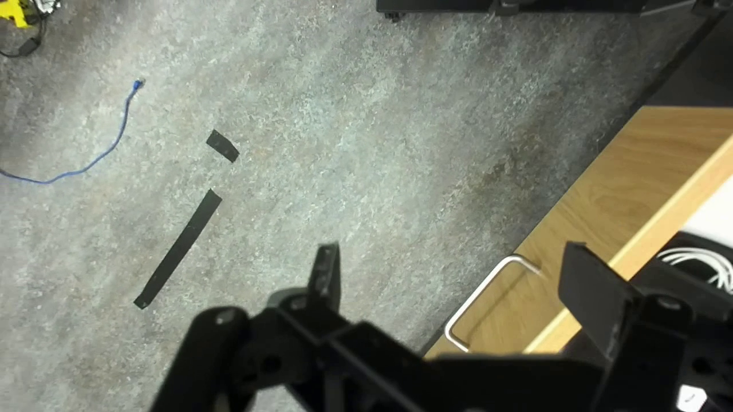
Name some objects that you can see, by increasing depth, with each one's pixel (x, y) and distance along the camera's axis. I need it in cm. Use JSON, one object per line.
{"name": "wooden drawer", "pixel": [659, 149], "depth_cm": 31.8}
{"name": "black tape strip", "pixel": [216, 141], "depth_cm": 123.2}
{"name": "black tape strip", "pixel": [207, 208], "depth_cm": 128.8}

